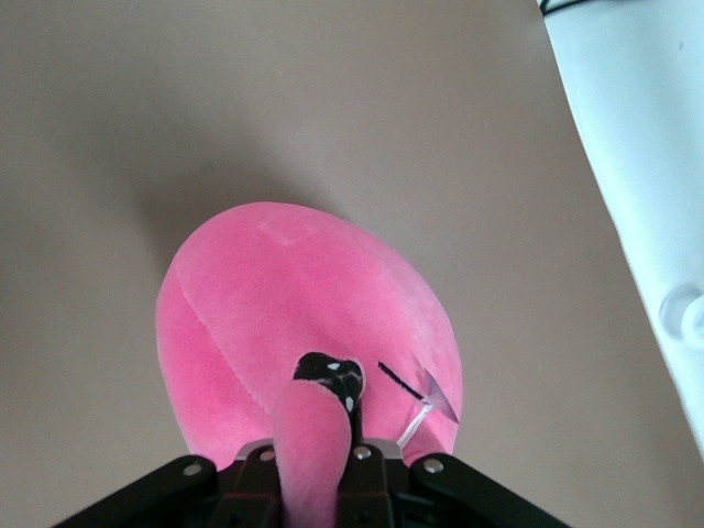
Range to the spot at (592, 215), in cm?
39.8 cm.
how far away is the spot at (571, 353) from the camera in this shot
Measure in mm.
412 mm.
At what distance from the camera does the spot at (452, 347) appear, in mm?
201 mm.
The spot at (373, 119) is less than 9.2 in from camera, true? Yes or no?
No.
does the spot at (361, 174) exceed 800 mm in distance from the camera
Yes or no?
No.
